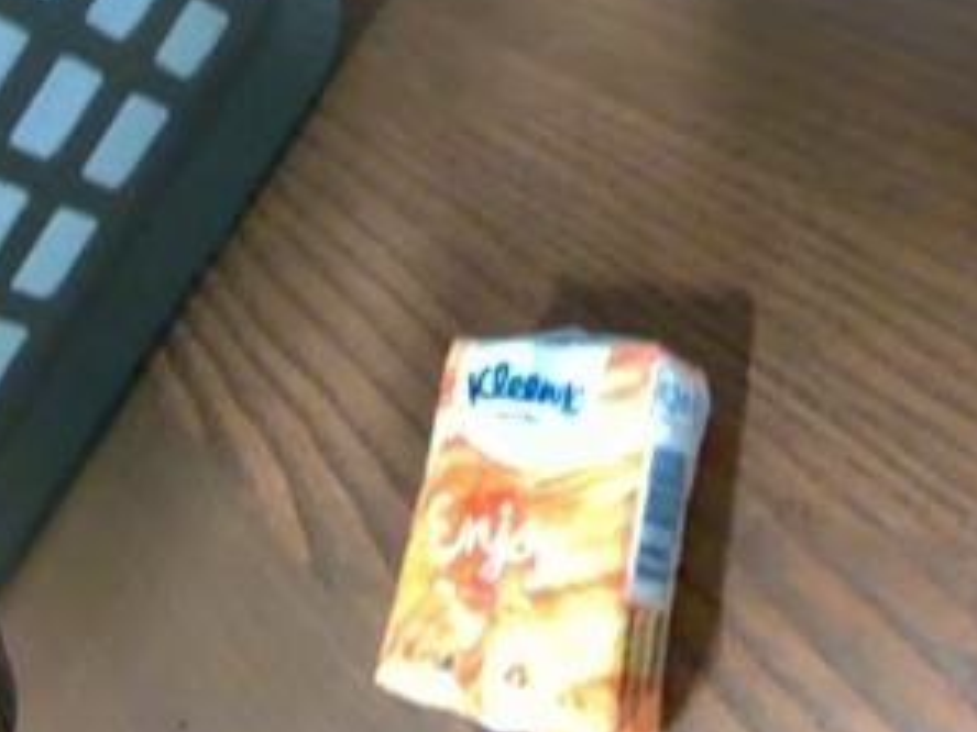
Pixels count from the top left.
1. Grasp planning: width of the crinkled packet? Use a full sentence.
A grasp on the crinkled packet requires a jaw opening of about 0.052 m.
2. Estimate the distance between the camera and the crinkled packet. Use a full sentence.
The camera sees the crinkled packet at a depth of 0.197 m.
